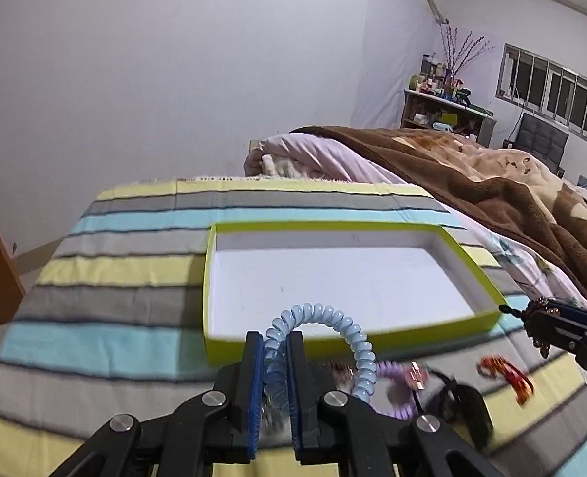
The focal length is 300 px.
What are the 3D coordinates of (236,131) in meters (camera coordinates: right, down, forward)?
(-0.277, -0.539, 1.411)

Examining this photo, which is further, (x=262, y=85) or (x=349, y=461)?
(x=262, y=85)

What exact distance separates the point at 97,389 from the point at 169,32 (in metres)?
1.295

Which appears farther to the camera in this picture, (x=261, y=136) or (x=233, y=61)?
(x=261, y=136)

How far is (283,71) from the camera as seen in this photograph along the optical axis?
140.2cm

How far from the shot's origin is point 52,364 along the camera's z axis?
0.164 m

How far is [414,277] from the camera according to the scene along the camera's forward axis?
0.311 metres

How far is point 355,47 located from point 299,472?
2060 millimetres

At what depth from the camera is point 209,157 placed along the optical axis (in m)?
1.382

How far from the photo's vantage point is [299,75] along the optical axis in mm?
1479

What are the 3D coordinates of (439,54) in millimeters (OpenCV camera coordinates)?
(1360, -1724, 2151)

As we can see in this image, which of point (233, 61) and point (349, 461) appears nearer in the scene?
point (349, 461)

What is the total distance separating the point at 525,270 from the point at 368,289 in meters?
0.416

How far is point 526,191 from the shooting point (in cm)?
60.3

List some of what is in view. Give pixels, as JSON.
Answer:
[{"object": "blue coil bracelet", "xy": [319, 336]}]

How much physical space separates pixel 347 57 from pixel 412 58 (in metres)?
0.876

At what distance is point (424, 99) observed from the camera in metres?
2.240

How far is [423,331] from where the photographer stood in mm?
216
